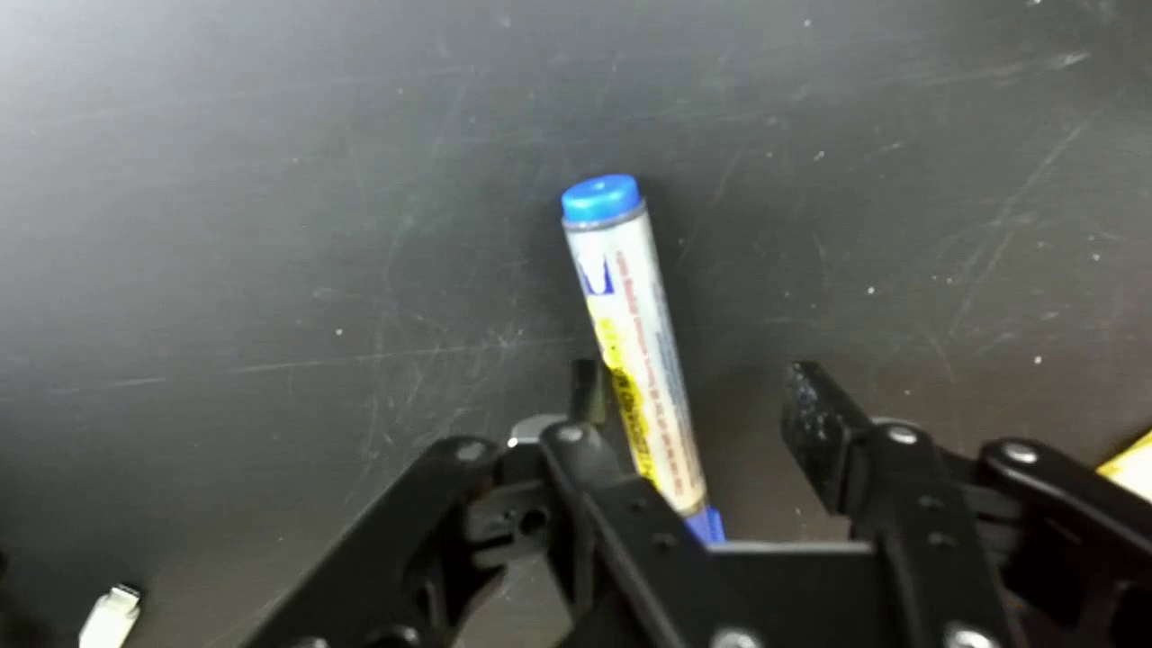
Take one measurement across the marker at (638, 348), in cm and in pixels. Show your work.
True size ≈ 1.8 cm
Opposite edges: (601, 357), (674, 340)
Size in the image = √((674 − 601)² + (357 − 340)²) = 75 px
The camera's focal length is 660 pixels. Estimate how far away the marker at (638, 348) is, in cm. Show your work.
Depth = focal length × true size ÷ size in the image = 660 × 1.8 ÷ 75 = 15.8 cm
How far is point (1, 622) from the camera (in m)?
0.201
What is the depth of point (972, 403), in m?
0.187
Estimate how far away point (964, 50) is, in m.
0.145
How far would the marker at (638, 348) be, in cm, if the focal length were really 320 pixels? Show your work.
Depth = focal length × true size ÷ size in the image = 320 × 1.8 ÷ 75 = 7.7 cm
